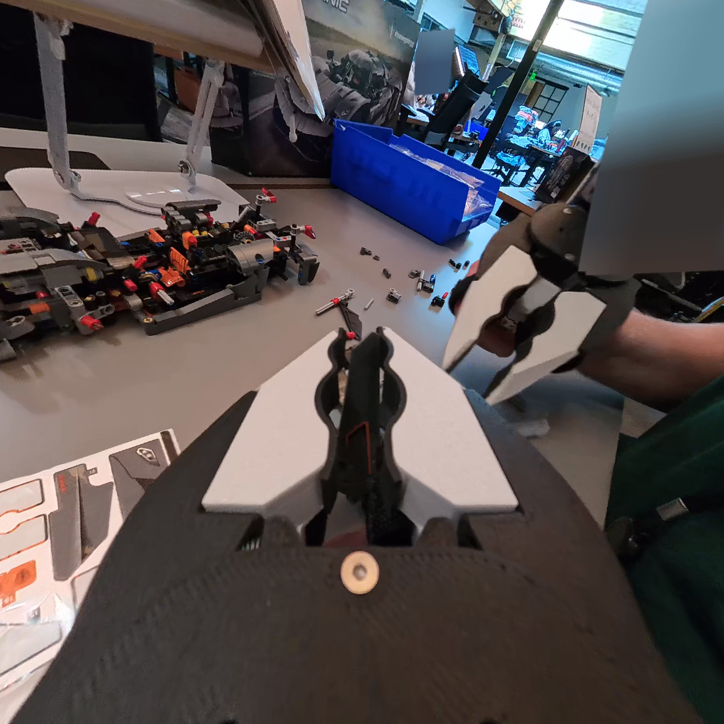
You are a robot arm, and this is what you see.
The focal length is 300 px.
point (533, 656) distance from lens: 4 cm.
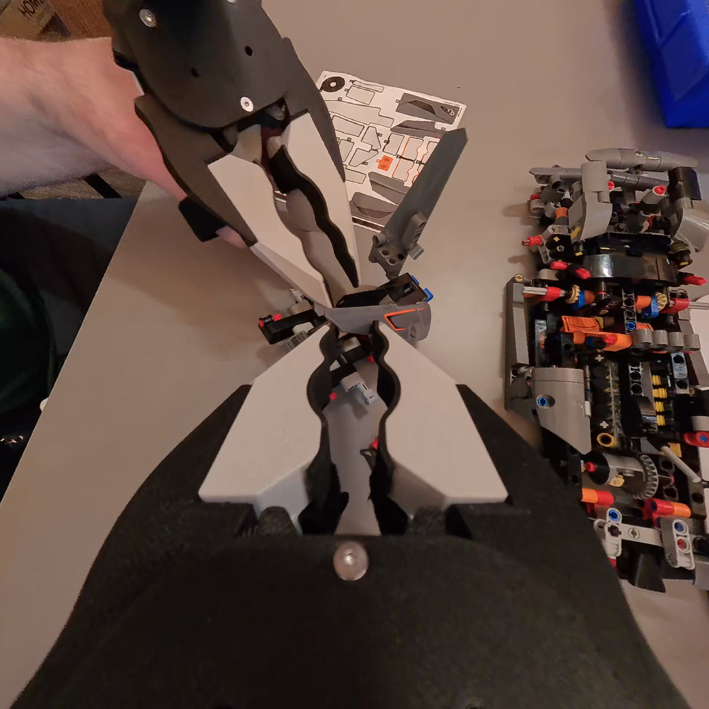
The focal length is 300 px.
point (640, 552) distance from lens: 16 cm.
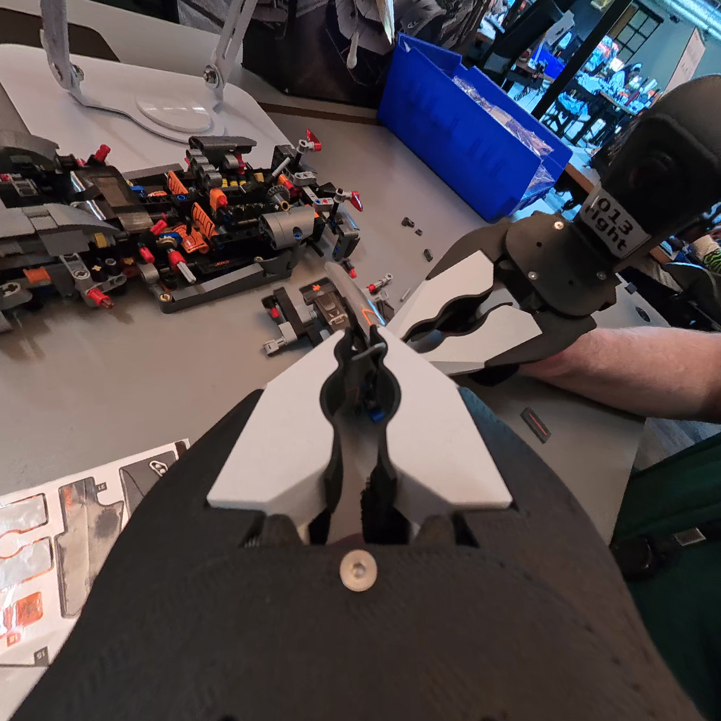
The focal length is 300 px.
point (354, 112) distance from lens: 49 cm.
